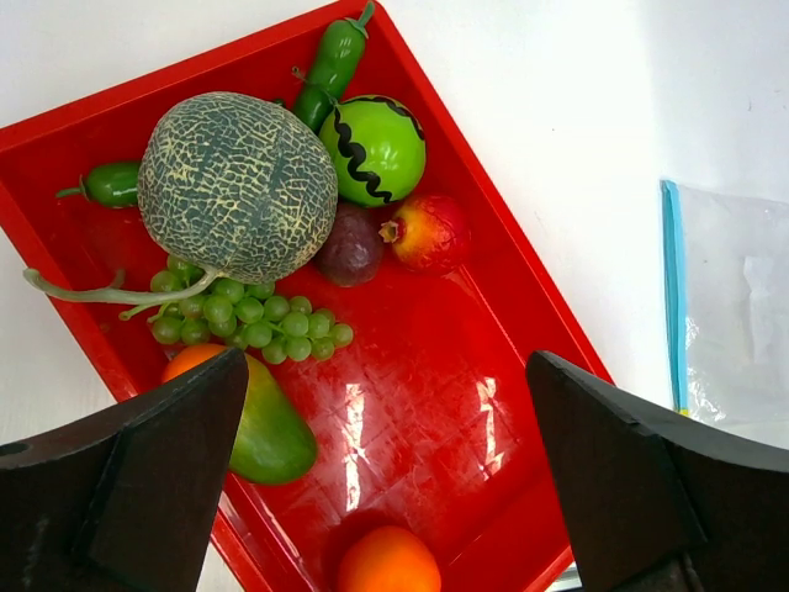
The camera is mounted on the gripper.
Q1. Is the red fruit at x=427, y=233 wider than 93 millimeters in width?
A: Yes
B: No
A1. B

Q2. Which way must the red fruit at x=427, y=233 move to reach the mango, left or right?
A: left
B: right
A2. A

Q3. Someone wants to drag the cucumber to the red tray at x=506, y=321. Do they drag it right or left in the picture?
A: right
B: left
A3. A

Q4. Express, in the camera's frame, the shift needed to bring the purple fruit at x=351, y=244 to the location of the green striped ball at x=372, y=148: left/right, up/down, forward/back.
A: right by 16 millimeters, up by 65 millimeters, back by 15 millimeters
B: right by 16 millimeters, down by 65 millimeters, back by 15 millimeters
A4. A

Q5. In the photo, compared with the red tray at x=506, y=321, is the green striped ball down or up?
A: down
B: up
A5. B

Q6. When the green striped ball is moved to the netted melon, does it go right or left in the photo?
A: left
B: right
A6. A

Q7. Determine whether the cucumber is down or up from the mango in the image.
A: down
B: up
A7. B

